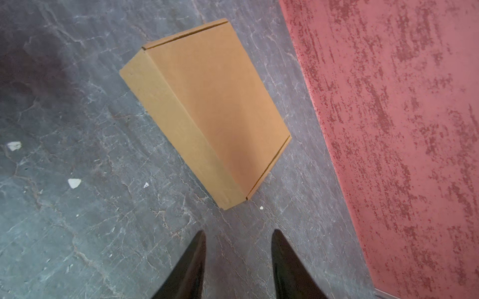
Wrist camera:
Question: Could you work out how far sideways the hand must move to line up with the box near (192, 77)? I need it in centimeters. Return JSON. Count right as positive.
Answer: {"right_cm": -4.9}

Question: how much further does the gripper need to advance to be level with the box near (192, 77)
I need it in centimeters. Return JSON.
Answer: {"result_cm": 14.9}

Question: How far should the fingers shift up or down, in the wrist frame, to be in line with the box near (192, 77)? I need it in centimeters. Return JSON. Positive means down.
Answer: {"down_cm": -6.5}

